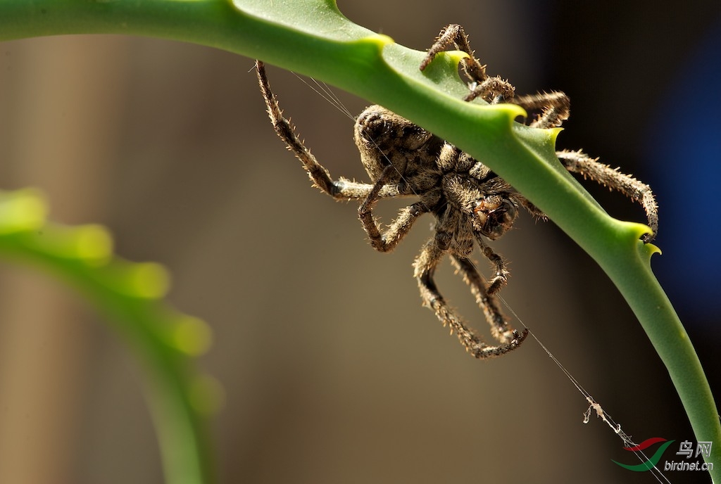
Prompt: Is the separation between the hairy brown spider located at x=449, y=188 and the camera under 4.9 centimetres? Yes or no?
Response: No

